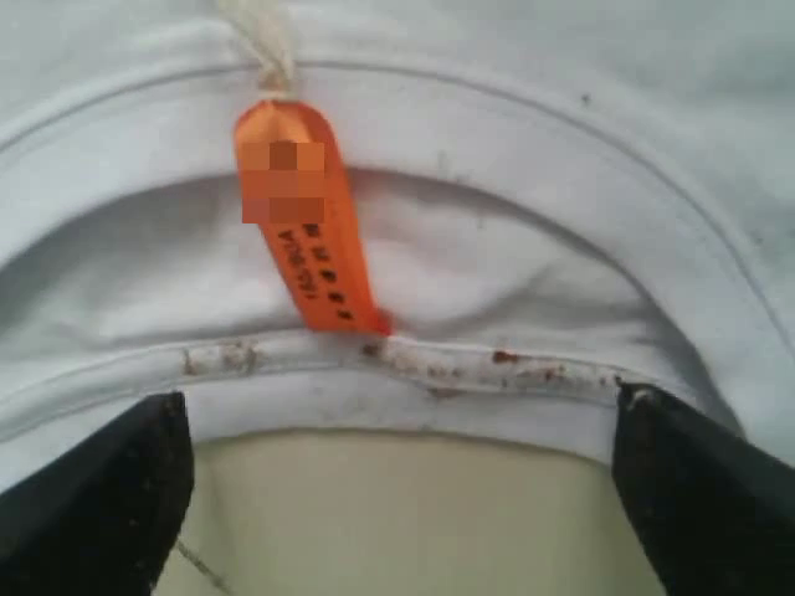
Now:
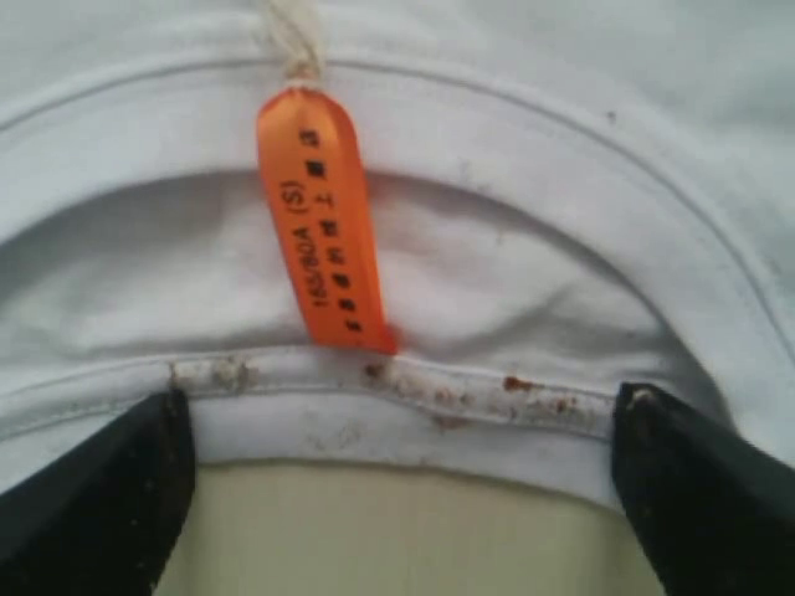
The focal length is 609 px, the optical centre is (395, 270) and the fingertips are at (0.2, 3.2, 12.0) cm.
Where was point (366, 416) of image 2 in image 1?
[367, 390]
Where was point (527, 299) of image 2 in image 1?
[510, 280]
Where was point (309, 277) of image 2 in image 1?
[298, 274]
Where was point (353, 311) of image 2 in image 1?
[342, 302]
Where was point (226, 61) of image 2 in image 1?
[205, 69]
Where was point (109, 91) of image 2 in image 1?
[98, 105]
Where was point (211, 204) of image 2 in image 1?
[206, 204]
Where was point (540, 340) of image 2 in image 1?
[527, 316]
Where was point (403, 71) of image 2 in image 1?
[375, 68]
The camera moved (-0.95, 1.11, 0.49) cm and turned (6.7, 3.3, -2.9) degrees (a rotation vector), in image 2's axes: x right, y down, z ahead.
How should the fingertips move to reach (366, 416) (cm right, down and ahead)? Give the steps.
In image 1: (367, 390)
Lens distortion: small
With the camera's turn undone = (367, 390) rotated by (-6.7, -3.3, 2.9) degrees = (322, 464)
Disparity in y = 464 - 416 = 48 px
Pixels from centre = 464 - 270 = 194 px
Depth = (focal length * move down - pixels from centre * move ahead) / disparity = (609 * 1.11 - 194 * 0.49) / 48 = (675.99 - 95.06) / 48 = 580.93 / 48 = 12.1 cm
Right of the camera = (x - centre x) * depth / focal length = (366 - 395) * 12.1 / 609 = -0.6 cm
Down from the camera = (y - centre y) * depth / focal length = (416 - 270) * 12.1 / 609 = 2.9 cm
Offset = (right, down, depth) - fingertips = (-0.6, 2.9, 12.1) - (0.2, 3.2, 12.0) = (-0.8, -0.3, 0.1) cm
Would the fingertips close on that exact spot? yes
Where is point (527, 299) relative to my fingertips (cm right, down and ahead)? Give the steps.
In image 1: (510, 280)
Lens distortion: small
With the camera's turn undone = (510, 280) rotated by (-6.7, -3.3, 2.9) degrees = (472, 356)
Disparity in y = 356 - 299 = 57 px
Pixels from centre = 356 - 270 = 86 px
Depth = (focal length * move down - pixels from centre * move ahead) / disparity = (609 * 1.11 - 86 * 0.49) / 57 = (675.99 - 42.14) / 57 = 633.85 / 57 = 11.1 cm
Right of the camera = (x - centre x) * depth / focal length = (527 - 395) * 11.1 / 609 = 2.4 cm
Down from the camera = (y - centre y) * depth / focal length = (299 - 270) * 11.1 / 609 = 0.5 cm
Offset = (right, down, depth) - fingertips = (2.4, 0.5, 11.1) - (0.2, 3.2, 12.0) = (2.2, -2.7, -0.9) cm
Would the fingertips close on that exact spot? no
